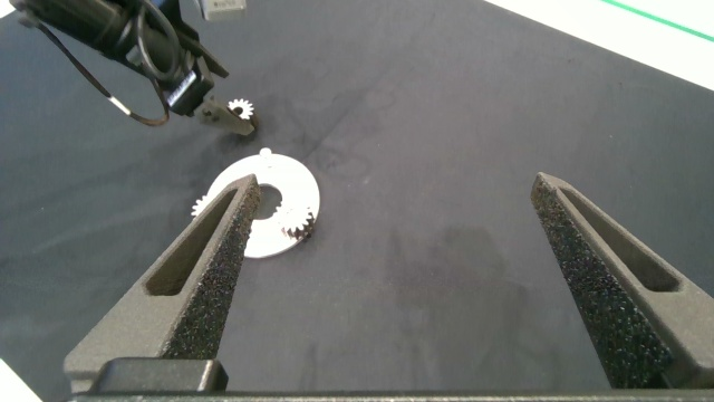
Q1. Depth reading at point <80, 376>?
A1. 6.6 cm

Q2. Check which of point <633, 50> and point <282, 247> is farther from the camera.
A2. point <633, 50>

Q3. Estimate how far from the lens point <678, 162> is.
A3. 47.6 cm

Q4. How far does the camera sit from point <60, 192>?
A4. 45.6 cm

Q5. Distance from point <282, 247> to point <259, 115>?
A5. 20.4 cm

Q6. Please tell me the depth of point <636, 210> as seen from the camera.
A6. 44.4 cm

